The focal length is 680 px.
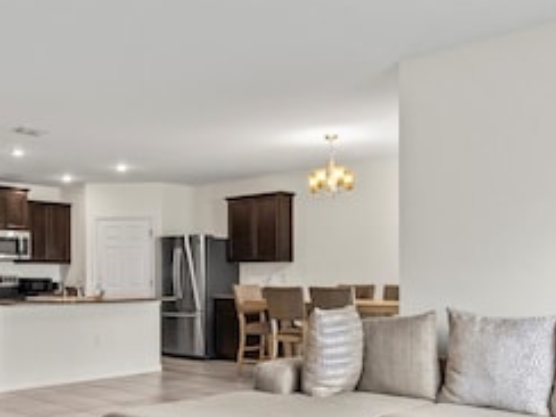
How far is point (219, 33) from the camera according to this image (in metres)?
3.87

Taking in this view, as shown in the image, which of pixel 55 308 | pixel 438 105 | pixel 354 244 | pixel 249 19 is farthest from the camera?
pixel 354 244

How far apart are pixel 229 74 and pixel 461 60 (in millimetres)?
1407

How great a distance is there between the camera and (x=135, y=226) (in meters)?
9.66

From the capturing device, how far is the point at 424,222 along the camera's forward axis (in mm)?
4460

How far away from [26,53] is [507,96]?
2778 millimetres

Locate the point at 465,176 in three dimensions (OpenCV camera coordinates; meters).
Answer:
(1.06, -0.17, 4.34)

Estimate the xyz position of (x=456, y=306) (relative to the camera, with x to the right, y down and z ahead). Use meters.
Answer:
(1.02, 0.60, 4.28)

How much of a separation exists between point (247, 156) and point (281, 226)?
1604 mm

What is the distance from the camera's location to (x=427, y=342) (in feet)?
12.8

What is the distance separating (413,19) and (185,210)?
6.65m

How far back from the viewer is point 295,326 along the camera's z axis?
26.3ft

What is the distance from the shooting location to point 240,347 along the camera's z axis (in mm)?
8132

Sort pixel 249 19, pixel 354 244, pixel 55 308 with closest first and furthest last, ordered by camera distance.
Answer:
pixel 249 19
pixel 55 308
pixel 354 244

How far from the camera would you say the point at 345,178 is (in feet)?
23.2

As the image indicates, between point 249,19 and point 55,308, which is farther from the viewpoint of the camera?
point 55,308

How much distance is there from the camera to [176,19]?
3624 mm

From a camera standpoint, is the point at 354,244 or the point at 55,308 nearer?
the point at 55,308

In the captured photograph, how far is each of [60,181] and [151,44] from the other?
5.64 meters

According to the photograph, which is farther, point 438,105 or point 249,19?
point 438,105

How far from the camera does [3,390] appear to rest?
5900 mm

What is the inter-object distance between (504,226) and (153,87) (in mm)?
2452

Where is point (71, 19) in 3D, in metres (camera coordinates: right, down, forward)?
(-1.09, -0.99, 3.52)
